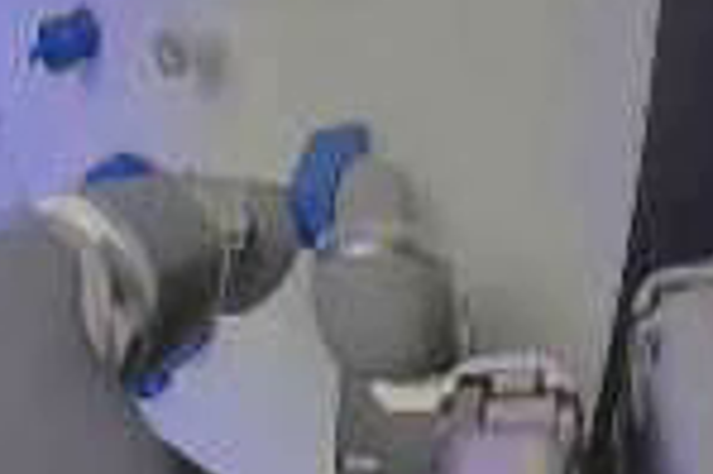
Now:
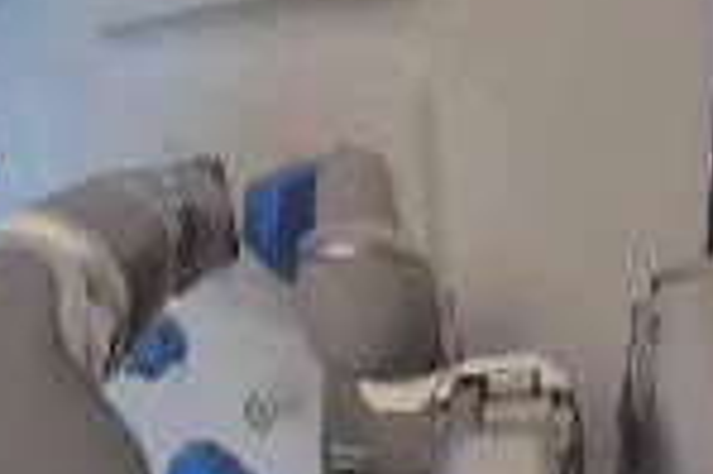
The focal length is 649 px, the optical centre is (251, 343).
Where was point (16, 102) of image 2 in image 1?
out of view
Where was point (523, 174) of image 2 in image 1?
out of view
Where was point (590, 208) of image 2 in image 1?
out of view
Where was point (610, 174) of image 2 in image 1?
out of view
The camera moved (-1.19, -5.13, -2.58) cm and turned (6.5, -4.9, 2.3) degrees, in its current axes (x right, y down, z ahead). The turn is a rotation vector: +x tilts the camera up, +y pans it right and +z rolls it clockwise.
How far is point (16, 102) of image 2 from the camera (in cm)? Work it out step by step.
Match in image 1: out of view, so can't triangulate
Estimated depth ≈ 23.8 cm
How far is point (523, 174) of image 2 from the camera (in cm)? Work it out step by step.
Match in image 1: out of view, so can't triangulate
Estimated depth ≈ 11.3 cm
